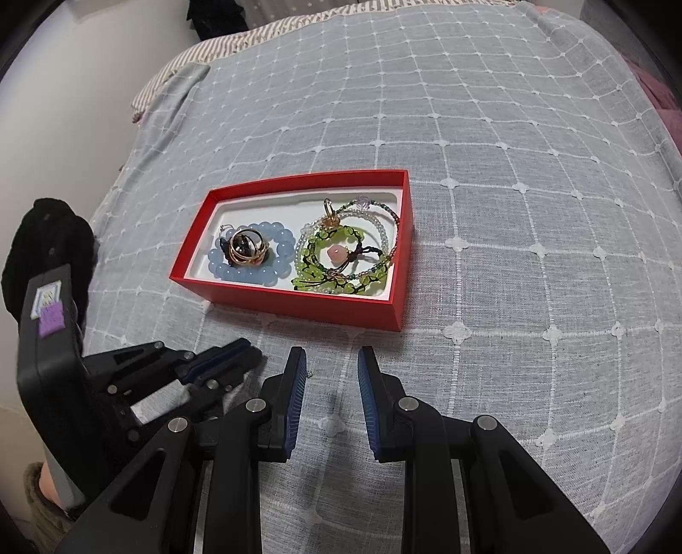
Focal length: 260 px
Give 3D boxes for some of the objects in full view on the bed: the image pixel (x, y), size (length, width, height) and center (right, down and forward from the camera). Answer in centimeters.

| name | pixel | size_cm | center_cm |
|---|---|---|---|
| red box | [358, 311] | [19.0, 10.1, 5.4] | [-4.4, -2.1, 19.5] |

